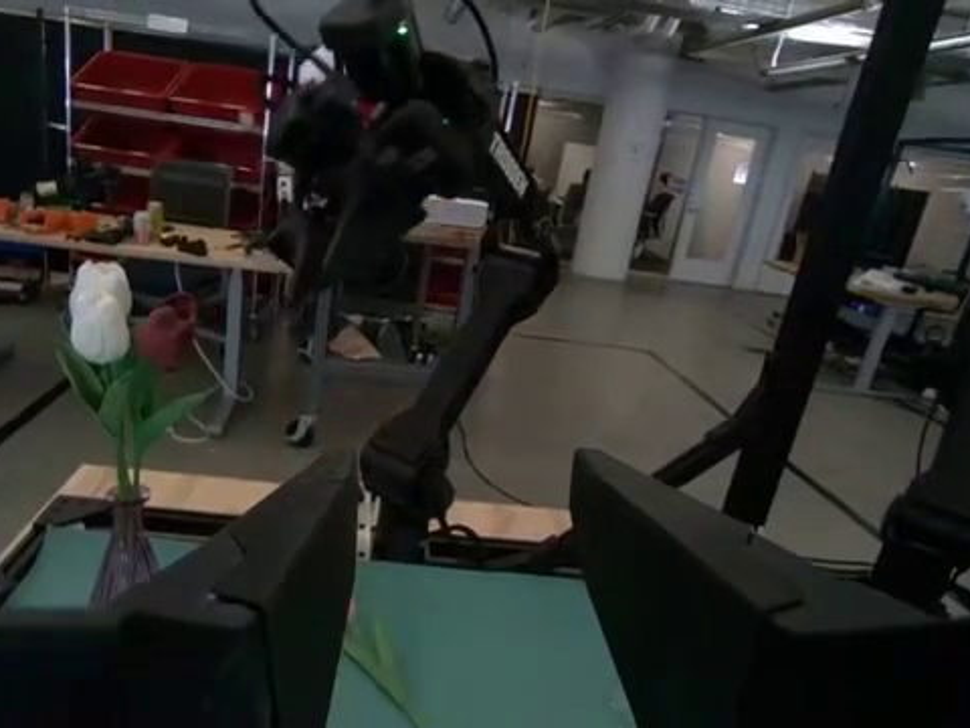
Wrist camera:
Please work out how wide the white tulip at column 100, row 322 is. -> 34 millimetres
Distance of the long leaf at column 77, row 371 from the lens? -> 445 millimetres
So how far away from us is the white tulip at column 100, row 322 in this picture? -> 413 millimetres
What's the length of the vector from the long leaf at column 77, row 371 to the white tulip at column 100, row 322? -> 54 millimetres
